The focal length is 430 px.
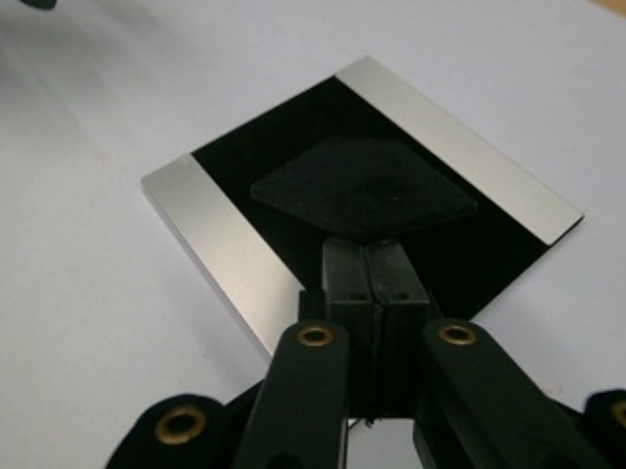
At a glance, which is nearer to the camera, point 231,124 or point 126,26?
point 231,124

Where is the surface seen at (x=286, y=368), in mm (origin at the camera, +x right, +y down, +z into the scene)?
(-4, 20, 63)

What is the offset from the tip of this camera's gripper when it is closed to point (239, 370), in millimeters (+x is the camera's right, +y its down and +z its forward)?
(-41, 47, 61)

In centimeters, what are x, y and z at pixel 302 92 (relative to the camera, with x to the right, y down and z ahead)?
(-0.6, -8.4, 25.2)

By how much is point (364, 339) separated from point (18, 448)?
0.16 metres

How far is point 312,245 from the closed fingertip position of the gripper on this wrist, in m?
0.09

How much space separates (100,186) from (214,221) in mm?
65

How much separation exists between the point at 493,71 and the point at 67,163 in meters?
0.26

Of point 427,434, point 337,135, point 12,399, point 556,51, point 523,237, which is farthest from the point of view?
point 556,51

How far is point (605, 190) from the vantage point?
0.715 feet

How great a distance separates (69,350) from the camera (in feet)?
0.58

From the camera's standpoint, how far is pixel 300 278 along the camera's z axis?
191 millimetres

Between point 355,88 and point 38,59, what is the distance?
200mm

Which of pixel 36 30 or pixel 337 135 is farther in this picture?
pixel 36 30

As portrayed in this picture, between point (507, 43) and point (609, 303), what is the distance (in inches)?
7.22

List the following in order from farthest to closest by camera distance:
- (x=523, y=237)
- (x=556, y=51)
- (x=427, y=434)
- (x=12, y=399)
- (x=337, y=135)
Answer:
(x=556, y=51)
(x=337, y=135)
(x=523, y=237)
(x=12, y=399)
(x=427, y=434)

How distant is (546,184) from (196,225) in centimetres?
18.1

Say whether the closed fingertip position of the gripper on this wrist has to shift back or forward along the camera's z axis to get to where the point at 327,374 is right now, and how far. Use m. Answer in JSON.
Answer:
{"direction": "back", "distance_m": 0.050}

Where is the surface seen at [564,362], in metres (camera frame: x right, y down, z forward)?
(0.105, 0.053, 0.173)

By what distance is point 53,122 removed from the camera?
0.794 feet

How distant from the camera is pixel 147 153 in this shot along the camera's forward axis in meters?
0.23

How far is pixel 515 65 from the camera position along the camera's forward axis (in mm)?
268

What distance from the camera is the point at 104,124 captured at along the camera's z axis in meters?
0.24

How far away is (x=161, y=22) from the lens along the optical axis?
28.8 centimetres

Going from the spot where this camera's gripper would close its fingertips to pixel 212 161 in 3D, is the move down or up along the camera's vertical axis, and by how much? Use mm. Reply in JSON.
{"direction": "up", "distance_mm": 47}

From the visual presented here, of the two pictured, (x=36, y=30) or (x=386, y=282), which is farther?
(x=36, y=30)

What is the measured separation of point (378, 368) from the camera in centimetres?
8.0
